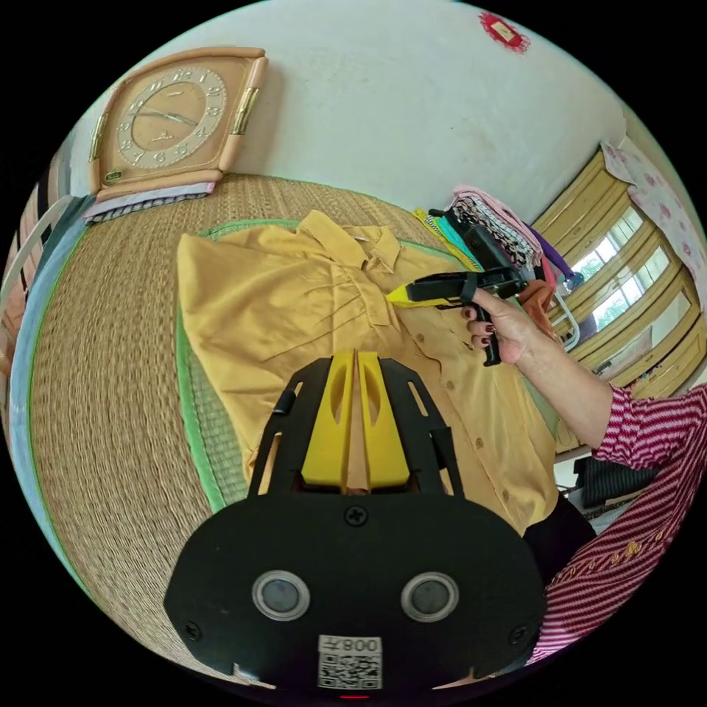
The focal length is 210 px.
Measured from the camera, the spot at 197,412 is 14.9 cm away.
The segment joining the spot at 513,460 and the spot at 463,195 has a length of 82.8 cm.
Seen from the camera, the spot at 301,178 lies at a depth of 45.2 cm.
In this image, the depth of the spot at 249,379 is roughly 17.9 cm.
